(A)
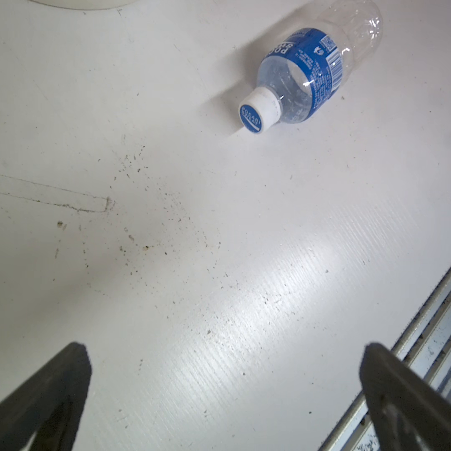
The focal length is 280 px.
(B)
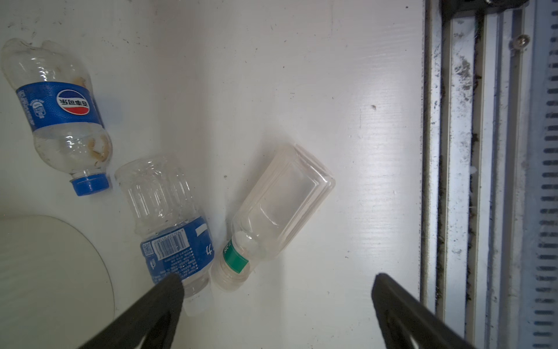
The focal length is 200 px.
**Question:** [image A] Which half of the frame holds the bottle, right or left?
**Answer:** right

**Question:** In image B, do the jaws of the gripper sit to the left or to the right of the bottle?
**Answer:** right

